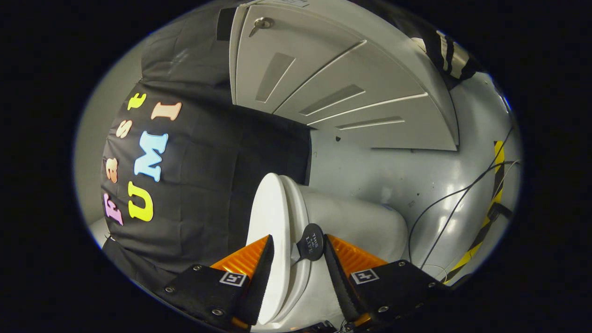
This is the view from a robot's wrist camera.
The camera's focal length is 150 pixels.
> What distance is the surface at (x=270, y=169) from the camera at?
Close to 99.7 centimetres.
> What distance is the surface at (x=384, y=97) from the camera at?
Close to 16.4 centimetres.
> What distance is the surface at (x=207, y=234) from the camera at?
Close to 79.5 centimetres.
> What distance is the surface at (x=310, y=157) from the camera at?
Close to 112.3 centimetres.
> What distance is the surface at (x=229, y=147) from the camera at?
Close to 90.8 centimetres.
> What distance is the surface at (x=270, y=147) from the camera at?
Close to 101.6 centimetres.
